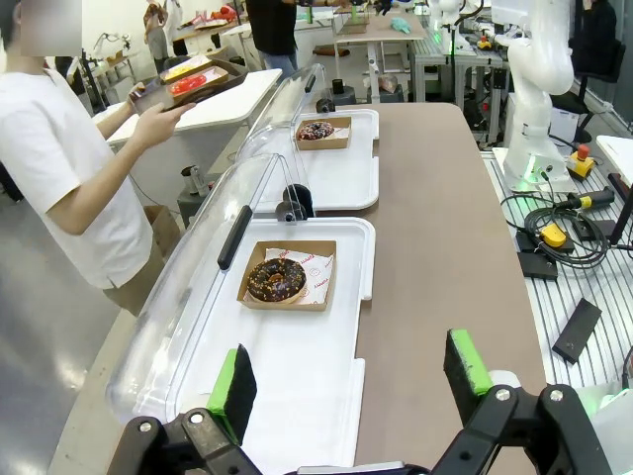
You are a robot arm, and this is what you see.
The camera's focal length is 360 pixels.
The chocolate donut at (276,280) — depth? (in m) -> 0.56 m
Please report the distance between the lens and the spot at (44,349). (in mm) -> 1628 mm
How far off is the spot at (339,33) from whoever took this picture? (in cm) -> 209 cm
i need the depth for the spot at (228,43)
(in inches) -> 135 in
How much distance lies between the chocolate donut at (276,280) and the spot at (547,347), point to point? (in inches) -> 21 in
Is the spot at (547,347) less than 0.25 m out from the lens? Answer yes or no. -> no
